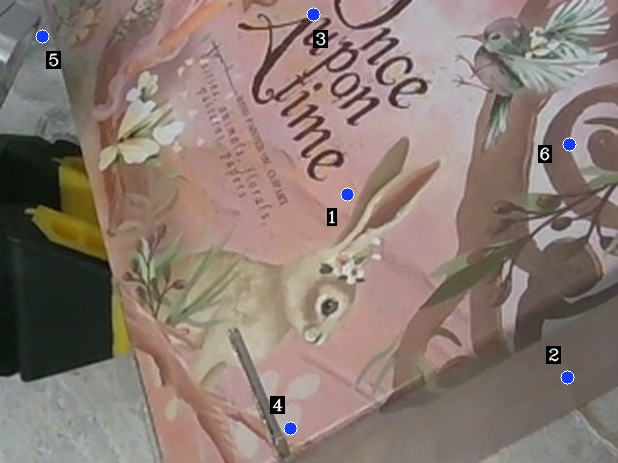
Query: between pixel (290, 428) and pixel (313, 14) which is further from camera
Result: Pixel (313, 14).
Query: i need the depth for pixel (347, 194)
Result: 198 millimeters.
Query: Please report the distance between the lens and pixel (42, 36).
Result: 467 millimeters.
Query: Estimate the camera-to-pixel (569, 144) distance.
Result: 174 millimeters.
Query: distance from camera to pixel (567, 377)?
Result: 201 millimeters.
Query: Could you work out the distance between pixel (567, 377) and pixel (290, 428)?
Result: 77 millimeters.
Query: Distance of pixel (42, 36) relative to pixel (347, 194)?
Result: 337 millimeters.
